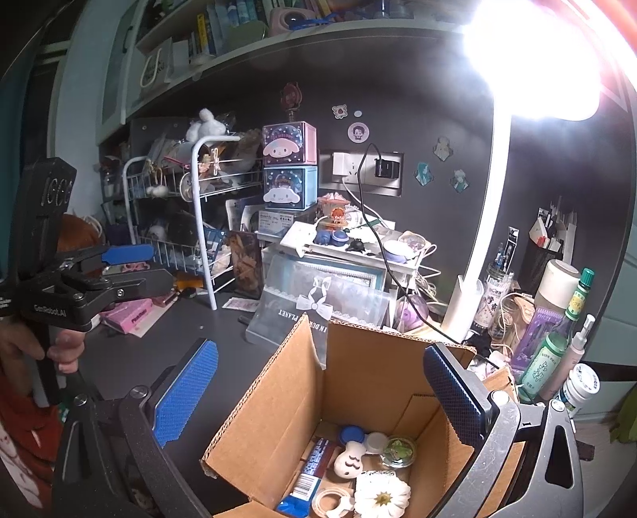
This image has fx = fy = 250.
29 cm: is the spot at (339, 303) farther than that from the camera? yep
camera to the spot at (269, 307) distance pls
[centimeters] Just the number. 44.2
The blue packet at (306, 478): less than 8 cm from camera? nope
